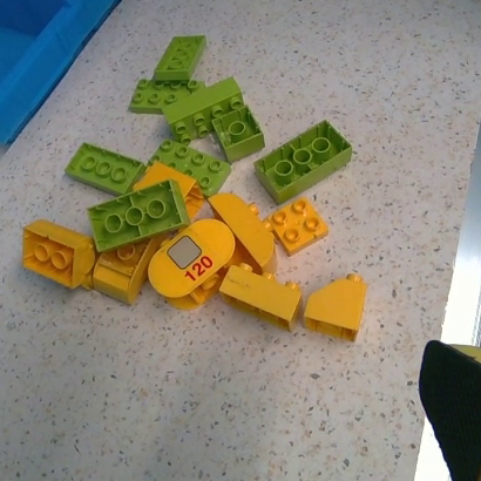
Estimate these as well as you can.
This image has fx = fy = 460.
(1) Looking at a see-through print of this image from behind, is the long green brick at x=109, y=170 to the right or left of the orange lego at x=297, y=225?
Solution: right
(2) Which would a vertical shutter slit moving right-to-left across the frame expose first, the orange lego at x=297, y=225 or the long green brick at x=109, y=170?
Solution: the orange lego
